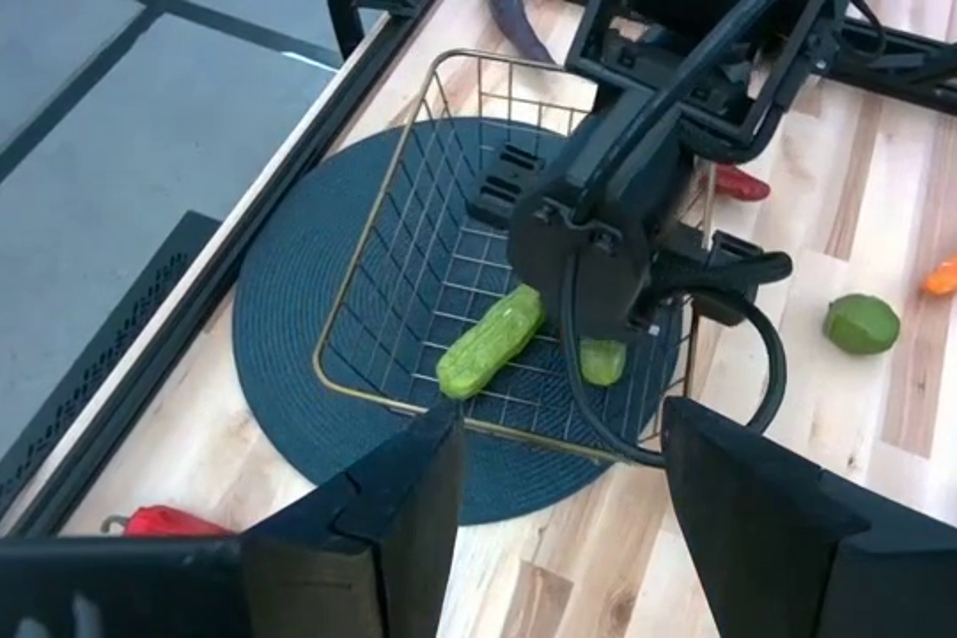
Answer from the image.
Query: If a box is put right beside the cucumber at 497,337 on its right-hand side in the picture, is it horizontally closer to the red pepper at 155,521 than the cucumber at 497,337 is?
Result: no
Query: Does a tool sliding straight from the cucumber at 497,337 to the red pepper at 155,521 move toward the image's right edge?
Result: no
